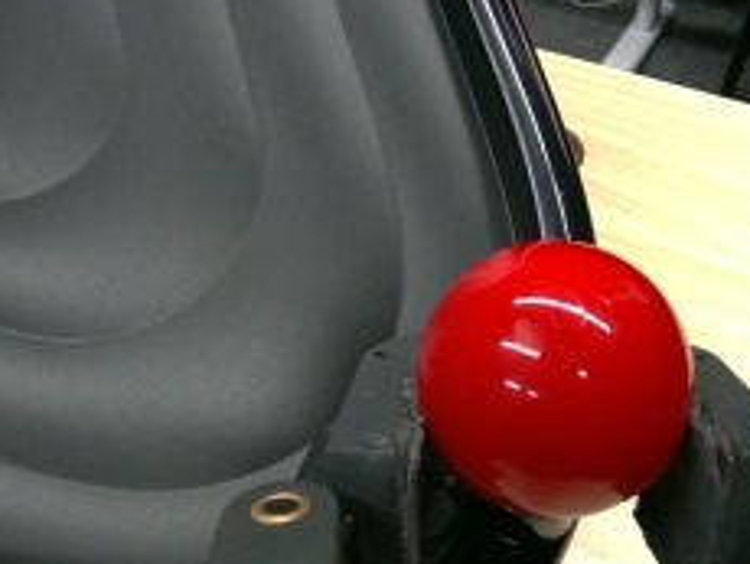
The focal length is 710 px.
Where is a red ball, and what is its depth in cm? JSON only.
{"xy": [555, 360], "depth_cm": 8.0}
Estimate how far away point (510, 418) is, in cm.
8.0
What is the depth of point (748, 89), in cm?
147.2
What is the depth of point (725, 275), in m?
0.29
